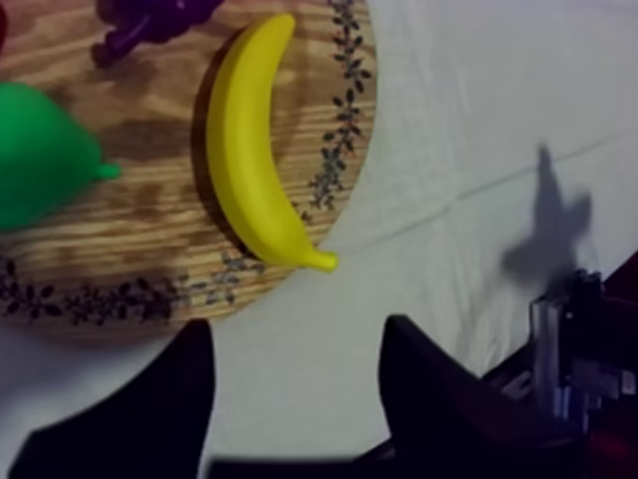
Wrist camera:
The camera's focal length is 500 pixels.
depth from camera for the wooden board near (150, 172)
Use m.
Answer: 0.274
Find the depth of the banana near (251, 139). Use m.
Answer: 0.265
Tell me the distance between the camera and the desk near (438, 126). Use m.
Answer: 0.379
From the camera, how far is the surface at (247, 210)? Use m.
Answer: 0.268
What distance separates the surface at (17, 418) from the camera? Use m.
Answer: 0.234
